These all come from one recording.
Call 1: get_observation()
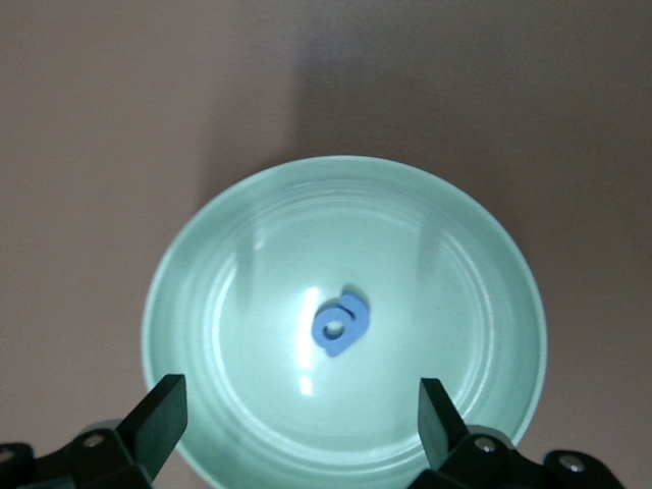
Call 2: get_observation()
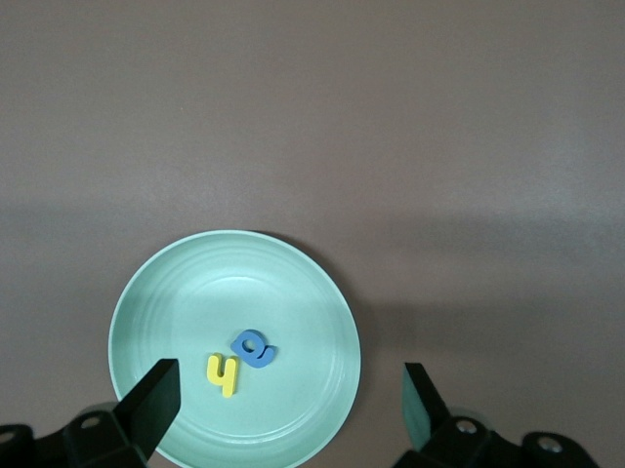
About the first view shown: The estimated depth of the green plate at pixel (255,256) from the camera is 21 cm.
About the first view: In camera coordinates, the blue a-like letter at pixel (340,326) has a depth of 21 cm.
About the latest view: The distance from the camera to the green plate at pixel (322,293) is 29 cm.
